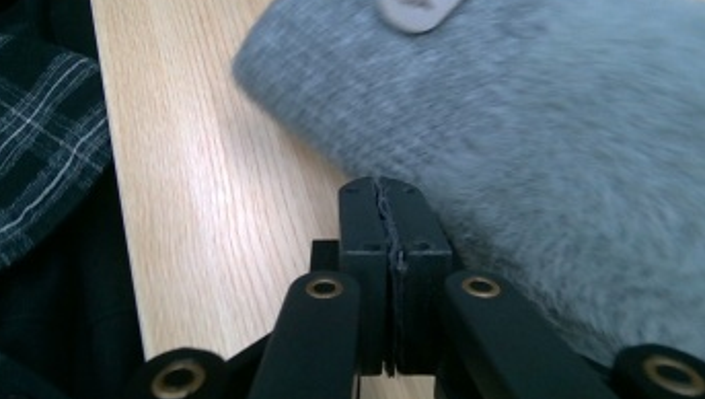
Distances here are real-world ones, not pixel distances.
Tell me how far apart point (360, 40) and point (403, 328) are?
0.252 feet

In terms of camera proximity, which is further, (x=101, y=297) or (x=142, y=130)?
(x=101, y=297)

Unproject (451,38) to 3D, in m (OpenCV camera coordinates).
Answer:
(0.025, -0.042, 0.114)

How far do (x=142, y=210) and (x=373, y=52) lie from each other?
0.081m

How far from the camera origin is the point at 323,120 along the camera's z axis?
0.121 m

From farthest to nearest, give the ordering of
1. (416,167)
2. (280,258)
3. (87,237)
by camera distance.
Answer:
(87,237) > (280,258) > (416,167)

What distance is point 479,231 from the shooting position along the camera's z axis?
0.098 meters

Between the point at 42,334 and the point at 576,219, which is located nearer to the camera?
the point at 576,219

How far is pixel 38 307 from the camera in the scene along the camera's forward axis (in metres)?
0.190

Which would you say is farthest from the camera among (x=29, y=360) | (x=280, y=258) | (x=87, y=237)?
(x=87, y=237)

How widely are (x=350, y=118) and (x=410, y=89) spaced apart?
0.017m

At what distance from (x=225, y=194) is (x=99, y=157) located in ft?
0.374

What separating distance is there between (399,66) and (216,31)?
73 millimetres

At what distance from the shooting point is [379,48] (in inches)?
4.59

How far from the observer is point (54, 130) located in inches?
8.34

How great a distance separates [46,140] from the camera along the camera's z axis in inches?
8.25

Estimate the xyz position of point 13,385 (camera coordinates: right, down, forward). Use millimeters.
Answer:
(-129, 71, 167)

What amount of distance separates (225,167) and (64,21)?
0.204 m

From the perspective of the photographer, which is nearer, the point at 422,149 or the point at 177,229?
the point at 422,149

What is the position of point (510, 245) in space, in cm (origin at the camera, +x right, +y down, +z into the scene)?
(3.5, 1.0, 10.2)

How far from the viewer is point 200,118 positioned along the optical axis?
140 mm

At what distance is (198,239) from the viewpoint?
0.414ft

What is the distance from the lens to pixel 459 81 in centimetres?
11.2
